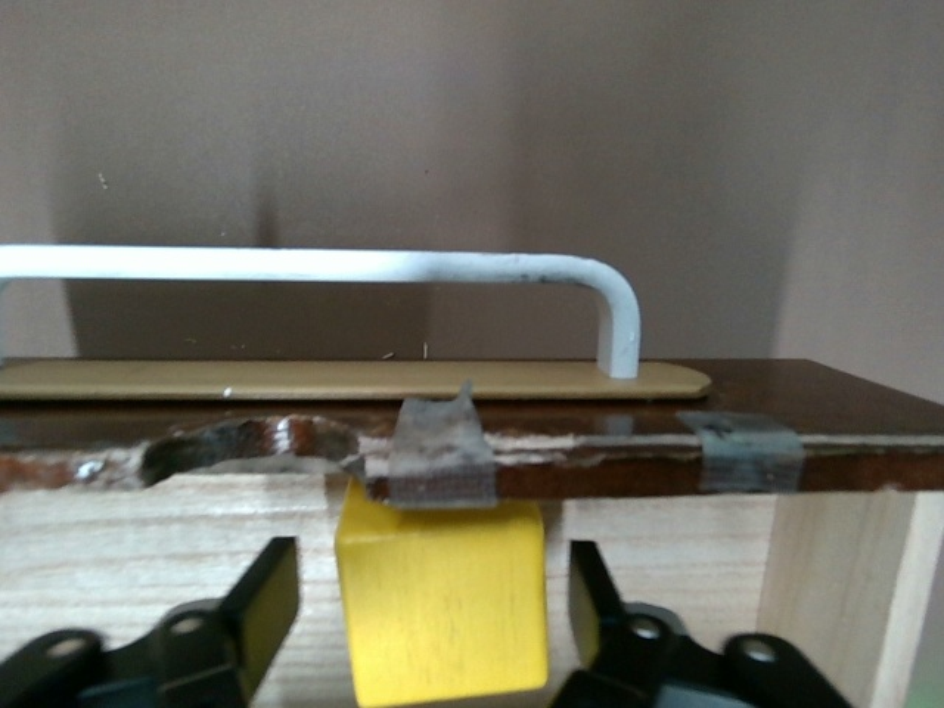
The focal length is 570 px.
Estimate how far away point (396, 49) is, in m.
0.252
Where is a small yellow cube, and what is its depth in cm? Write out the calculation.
Position in the image: (444, 601)
Edges: (342, 595), (543, 588)
Apparent size = √((543 - 342)² + (595 - 588)²) = 201 px
Real size ≈ 4.8 cm
Depth = focal length × real size / apparent size = 570 × 4.8 / 201 = 13.6 cm
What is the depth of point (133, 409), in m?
0.123
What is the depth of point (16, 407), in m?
0.122
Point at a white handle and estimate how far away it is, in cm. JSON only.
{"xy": [21, 261], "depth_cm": 12.5}
